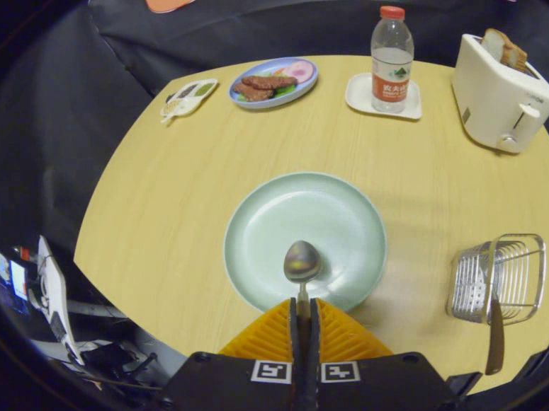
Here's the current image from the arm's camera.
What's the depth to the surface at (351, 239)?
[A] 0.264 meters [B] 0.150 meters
A
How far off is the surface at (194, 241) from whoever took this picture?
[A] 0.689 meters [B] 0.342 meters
B
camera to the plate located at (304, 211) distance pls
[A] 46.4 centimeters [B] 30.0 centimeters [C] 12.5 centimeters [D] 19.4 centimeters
B
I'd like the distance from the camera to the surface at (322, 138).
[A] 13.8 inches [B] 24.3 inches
A
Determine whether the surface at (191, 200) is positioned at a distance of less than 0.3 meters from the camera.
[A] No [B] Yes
A
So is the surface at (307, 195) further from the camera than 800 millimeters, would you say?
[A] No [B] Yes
A
